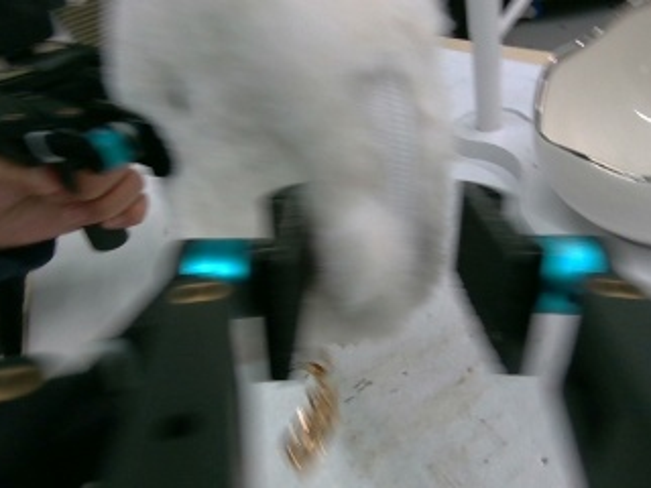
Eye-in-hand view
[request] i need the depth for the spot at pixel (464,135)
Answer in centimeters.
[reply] Approximately 34.3 cm.
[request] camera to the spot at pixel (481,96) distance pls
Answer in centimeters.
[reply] Approximately 32.5 cm.
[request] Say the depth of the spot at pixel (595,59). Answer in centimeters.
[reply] Approximately 23.3 cm.
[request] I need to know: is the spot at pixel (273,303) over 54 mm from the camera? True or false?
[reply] True.
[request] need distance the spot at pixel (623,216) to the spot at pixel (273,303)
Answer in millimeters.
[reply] Approximately 176 mm.
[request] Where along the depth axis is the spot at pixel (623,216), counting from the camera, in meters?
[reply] Approximately 0.186 m.
